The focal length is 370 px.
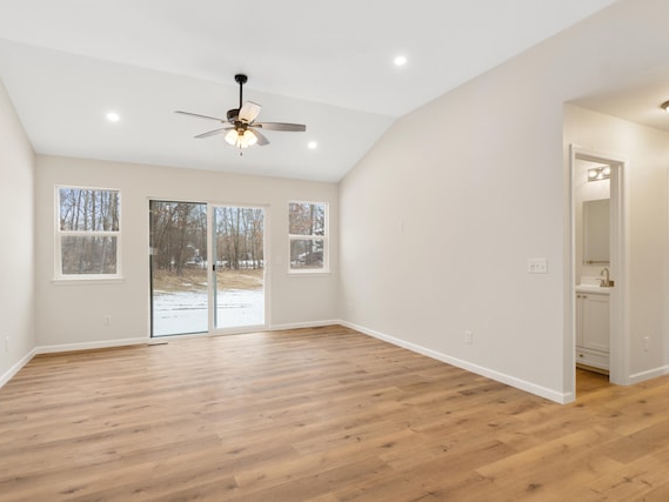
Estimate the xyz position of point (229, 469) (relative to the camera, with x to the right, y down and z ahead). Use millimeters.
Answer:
(-615, 1283, 2149)

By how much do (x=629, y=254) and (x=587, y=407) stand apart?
1.57m

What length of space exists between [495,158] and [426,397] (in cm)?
235

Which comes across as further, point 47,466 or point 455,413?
point 455,413

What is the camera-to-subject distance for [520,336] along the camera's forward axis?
3.42 m

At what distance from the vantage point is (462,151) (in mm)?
3983

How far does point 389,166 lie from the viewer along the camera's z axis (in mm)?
5152

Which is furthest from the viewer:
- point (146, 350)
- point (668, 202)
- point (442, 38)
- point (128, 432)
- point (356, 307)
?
point (356, 307)

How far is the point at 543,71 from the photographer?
10.5 feet

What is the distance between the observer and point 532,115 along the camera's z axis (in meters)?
3.30

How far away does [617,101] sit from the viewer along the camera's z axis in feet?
10.2

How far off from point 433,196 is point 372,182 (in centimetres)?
139

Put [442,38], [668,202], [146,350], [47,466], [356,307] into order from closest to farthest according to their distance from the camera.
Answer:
[47,466] → [442,38] → [668,202] → [146,350] → [356,307]

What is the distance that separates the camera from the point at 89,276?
4967 mm

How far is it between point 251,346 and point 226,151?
2.75 meters

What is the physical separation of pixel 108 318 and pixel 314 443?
393cm

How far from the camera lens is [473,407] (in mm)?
3023

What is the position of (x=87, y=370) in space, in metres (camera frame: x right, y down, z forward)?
(-2.71, 1.31, 3.98)

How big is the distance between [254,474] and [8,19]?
12.6 ft

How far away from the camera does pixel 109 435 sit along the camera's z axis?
100 inches

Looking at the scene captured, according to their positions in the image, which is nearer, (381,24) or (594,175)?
(381,24)

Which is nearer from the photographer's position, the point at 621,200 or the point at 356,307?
the point at 621,200

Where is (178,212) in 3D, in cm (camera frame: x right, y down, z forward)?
(-235, -58, 548)
